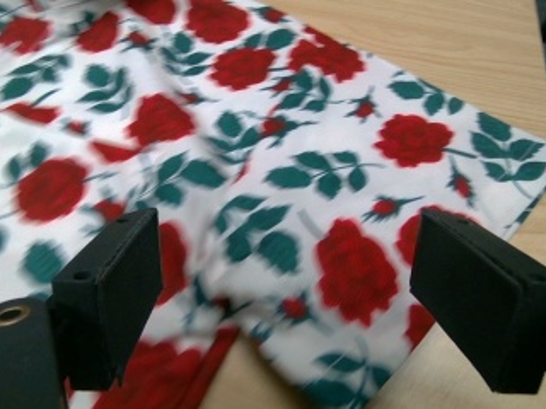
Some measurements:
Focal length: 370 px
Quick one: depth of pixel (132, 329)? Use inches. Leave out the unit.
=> 3.0
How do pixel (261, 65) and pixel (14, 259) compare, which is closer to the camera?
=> pixel (14, 259)
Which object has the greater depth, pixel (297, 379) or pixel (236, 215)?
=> pixel (236, 215)
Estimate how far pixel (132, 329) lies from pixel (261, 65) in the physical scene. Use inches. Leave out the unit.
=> 6.6
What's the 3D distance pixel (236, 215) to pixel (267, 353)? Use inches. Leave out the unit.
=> 2.2
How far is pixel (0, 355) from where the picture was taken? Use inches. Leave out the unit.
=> 2.0
